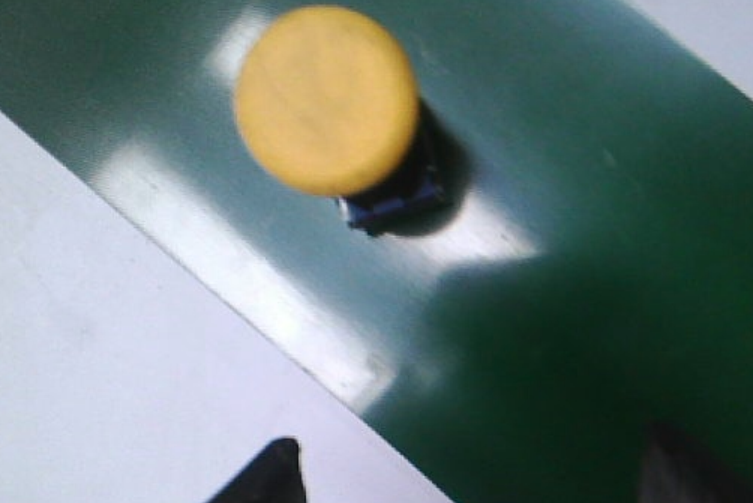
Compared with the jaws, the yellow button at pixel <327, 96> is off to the left.
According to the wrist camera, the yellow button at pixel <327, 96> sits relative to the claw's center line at 5.5 centimeters up.
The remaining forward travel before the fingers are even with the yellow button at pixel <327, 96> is 5.1 centimeters.
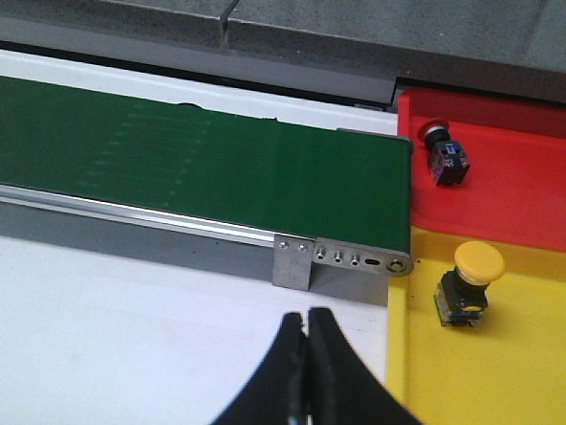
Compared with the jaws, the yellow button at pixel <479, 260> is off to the right.
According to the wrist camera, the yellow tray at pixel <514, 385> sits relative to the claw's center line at 18.3 centimeters down.
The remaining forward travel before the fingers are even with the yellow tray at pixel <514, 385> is 20.8 centimeters.
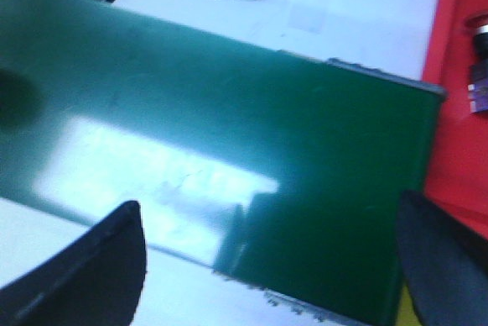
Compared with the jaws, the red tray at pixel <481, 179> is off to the right.
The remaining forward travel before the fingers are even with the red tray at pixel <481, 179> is 18.2 centimeters.
